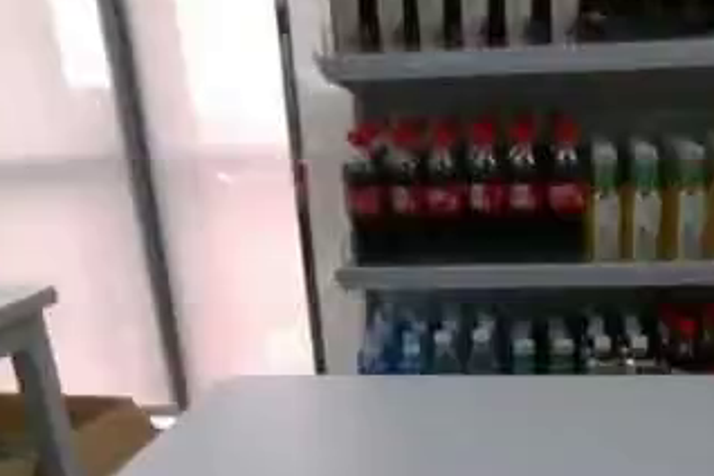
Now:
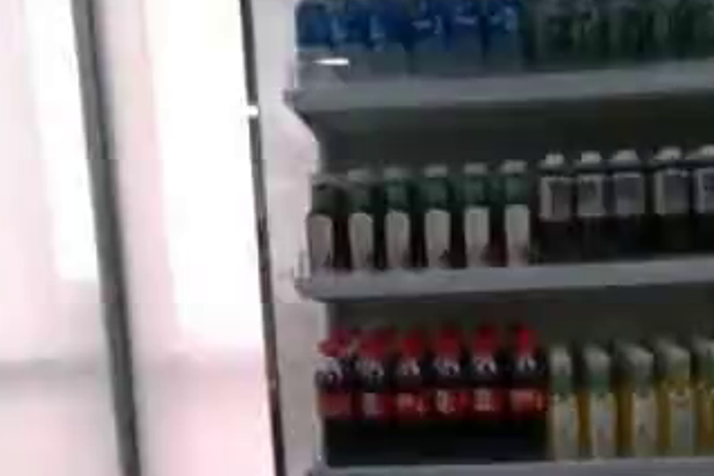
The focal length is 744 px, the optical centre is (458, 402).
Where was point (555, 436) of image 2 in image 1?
[595, 236]
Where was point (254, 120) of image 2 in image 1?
out of view
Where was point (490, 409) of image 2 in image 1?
[527, 206]
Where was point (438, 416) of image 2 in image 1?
[472, 213]
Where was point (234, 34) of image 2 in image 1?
out of view
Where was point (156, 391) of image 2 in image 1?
[177, 192]
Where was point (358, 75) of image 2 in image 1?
out of view
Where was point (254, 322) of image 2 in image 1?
[276, 116]
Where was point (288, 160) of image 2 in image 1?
out of view
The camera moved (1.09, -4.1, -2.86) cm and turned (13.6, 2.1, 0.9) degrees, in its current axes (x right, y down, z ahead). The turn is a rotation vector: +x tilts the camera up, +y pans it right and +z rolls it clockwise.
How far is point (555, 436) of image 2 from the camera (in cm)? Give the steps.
In image 1: (595, 236)
Lens distortion: small
With the camera's turn undone = (595, 236) rotated by (-13.6, -2.1, -0.9) degrees = (563, 414)
Shift in y = 414 - 436 = -22 px
Pixels from centre = 414 - 402 = 12 px
Depth = (focal length * move down - pixels from centre * move ahead) / shift = (744 * (-4.1) - 12 * (-2.86)) / (-22) = (-3050.4 - (-34.32)) / (-22) = -3016.08 / (-22) = 137.1 cm
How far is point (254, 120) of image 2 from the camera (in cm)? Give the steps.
In image 1: out of view, so can't triangulate
Depth by eye ~ 126.2 cm
